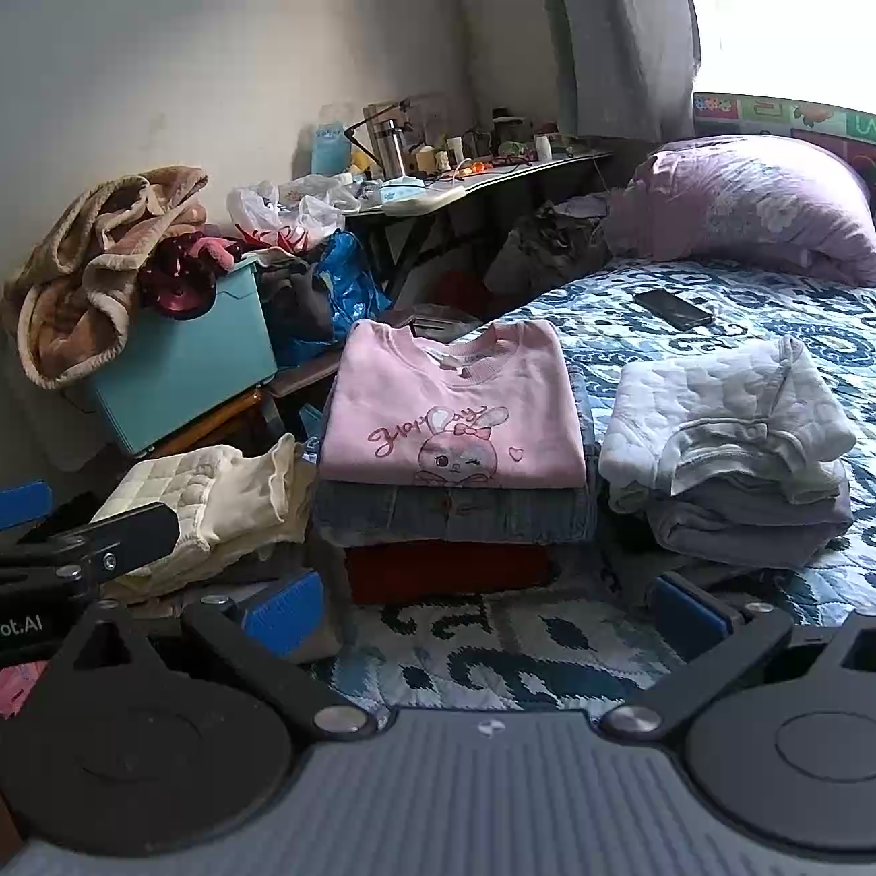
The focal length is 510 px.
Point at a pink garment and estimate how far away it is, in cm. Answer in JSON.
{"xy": [484, 412], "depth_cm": 39.3}
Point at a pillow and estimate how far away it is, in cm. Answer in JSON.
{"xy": [772, 202], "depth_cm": 84.5}
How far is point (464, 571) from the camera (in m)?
0.435
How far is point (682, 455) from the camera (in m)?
0.369
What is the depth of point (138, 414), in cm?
84.5
